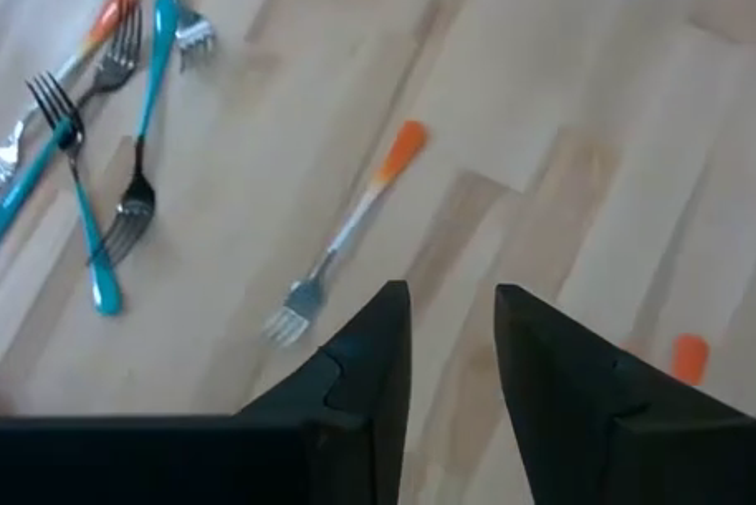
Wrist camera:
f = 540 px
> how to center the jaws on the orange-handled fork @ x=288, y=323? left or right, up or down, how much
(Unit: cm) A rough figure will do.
left 8 and down 12
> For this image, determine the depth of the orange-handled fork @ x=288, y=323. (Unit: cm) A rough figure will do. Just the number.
33
